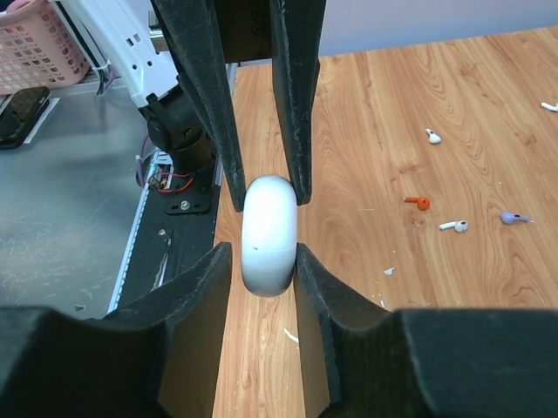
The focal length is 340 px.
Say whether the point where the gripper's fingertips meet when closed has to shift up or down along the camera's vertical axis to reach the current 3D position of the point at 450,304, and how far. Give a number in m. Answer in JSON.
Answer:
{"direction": "down", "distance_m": 0.090}

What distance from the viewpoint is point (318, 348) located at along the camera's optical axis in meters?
0.07

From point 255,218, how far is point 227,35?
8.8 cm

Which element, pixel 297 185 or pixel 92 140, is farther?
pixel 92 140

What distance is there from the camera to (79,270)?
1.547 feet

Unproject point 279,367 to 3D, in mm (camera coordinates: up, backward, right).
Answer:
(-174, -366, 3)

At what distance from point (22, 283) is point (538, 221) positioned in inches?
27.30

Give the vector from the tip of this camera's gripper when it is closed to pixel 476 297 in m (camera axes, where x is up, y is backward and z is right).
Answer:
(-0.082, -0.228, 0.231)

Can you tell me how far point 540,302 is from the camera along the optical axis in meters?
0.36

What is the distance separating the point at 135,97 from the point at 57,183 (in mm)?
279

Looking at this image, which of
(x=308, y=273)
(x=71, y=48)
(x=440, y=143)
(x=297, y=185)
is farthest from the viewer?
(x=71, y=48)

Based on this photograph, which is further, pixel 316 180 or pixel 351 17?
pixel 351 17

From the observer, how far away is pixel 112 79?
0.75m

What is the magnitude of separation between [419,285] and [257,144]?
0.33m

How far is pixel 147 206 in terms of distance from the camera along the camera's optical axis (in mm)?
521

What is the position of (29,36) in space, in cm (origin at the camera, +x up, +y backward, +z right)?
(33.5, -65.7, -48.4)

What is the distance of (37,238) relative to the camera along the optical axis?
51.7cm

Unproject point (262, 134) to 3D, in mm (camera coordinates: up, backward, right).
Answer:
(124, -583, -23)

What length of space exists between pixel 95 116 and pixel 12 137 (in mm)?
155

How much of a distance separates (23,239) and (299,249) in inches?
21.94

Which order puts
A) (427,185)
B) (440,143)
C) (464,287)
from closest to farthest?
(464,287) → (427,185) → (440,143)

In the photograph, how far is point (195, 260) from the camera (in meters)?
0.46

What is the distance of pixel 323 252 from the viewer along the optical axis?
1.436 feet

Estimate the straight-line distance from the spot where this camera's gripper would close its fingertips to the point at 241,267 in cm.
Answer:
2.7

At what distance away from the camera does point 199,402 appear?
0.09m

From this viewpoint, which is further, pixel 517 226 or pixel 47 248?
pixel 47 248

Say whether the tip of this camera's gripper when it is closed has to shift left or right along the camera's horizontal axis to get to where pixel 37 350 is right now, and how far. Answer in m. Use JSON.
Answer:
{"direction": "left", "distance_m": 0.017}
